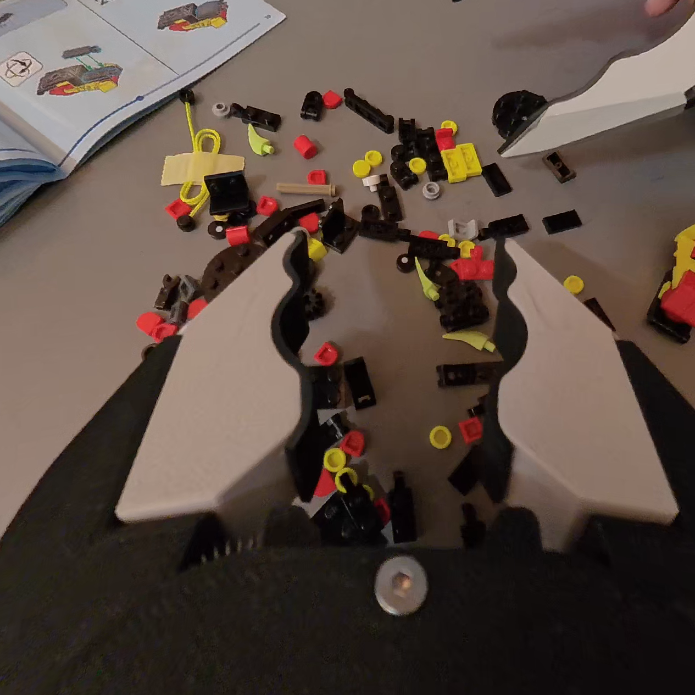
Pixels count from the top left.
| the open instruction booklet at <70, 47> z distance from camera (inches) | 8 |
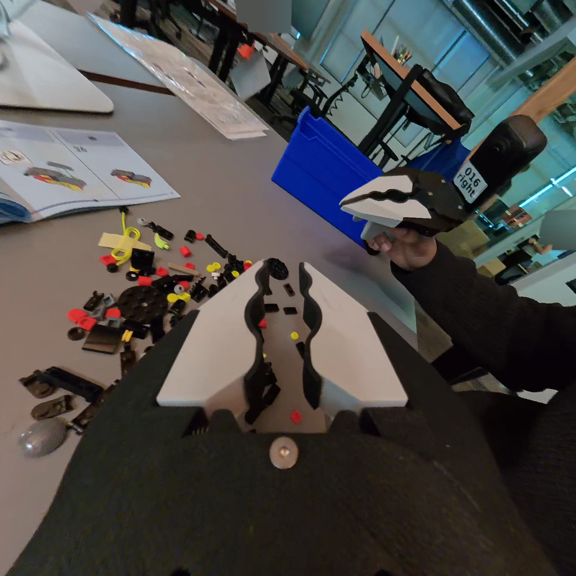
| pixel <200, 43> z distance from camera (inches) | 136 |
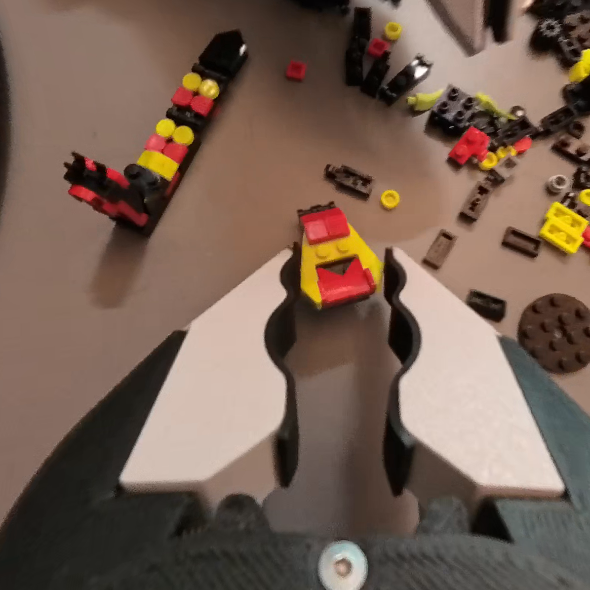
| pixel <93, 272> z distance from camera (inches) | 7 |
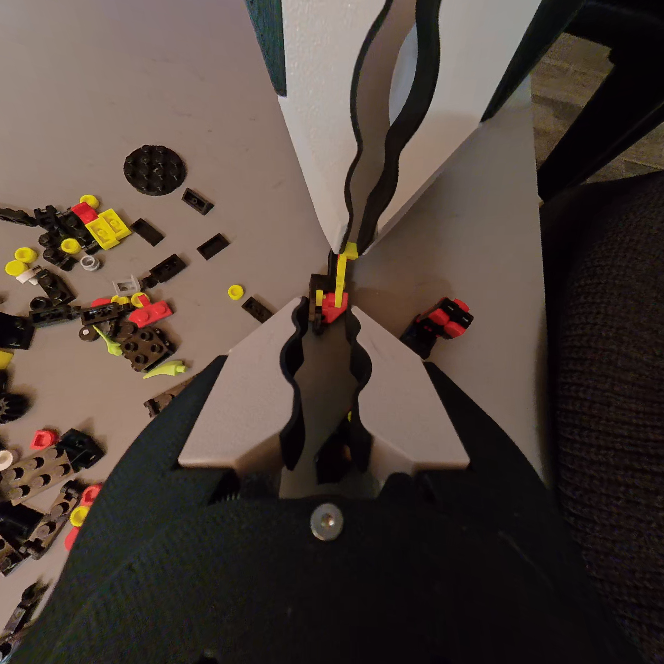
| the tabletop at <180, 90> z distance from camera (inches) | 7 |
